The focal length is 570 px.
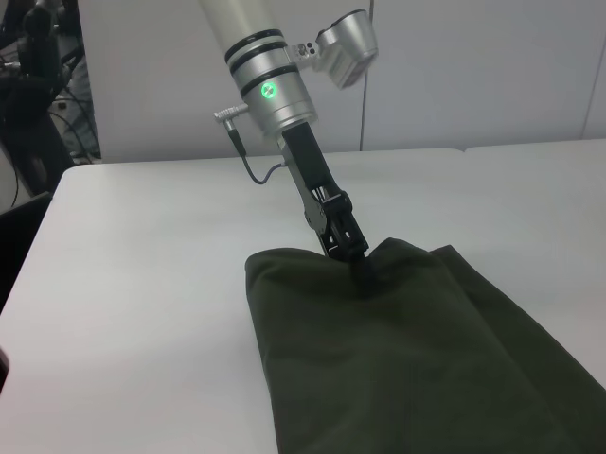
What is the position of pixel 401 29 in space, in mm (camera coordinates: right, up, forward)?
(137, 295, 855)

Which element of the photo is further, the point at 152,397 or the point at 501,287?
the point at 501,287

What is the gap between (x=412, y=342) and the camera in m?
0.477

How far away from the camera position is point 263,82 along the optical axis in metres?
0.491

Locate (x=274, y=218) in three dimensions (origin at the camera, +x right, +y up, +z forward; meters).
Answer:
(-0.041, 0.013, 0.692)

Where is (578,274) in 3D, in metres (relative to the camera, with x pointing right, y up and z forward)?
(0.274, -0.047, 0.588)

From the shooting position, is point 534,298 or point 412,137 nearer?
point 534,298

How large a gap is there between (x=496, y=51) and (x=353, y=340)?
612 millimetres

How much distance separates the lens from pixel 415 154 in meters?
0.900

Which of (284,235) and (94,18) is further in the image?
(94,18)

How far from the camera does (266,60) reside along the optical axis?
0.489 metres

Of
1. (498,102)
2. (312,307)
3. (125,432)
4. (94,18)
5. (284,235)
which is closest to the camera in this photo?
(125,432)

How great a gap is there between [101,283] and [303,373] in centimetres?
23.6

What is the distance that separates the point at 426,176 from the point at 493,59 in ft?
0.780

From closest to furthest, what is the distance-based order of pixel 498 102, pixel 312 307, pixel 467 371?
pixel 467 371, pixel 312 307, pixel 498 102

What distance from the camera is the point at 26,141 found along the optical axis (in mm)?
1475

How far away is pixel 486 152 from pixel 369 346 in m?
0.546

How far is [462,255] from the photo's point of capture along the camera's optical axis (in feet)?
2.030

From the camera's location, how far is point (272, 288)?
0.532m

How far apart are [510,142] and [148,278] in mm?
674

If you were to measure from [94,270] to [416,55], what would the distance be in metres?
0.572

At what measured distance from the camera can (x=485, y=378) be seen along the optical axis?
443mm

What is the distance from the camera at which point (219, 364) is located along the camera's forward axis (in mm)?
455
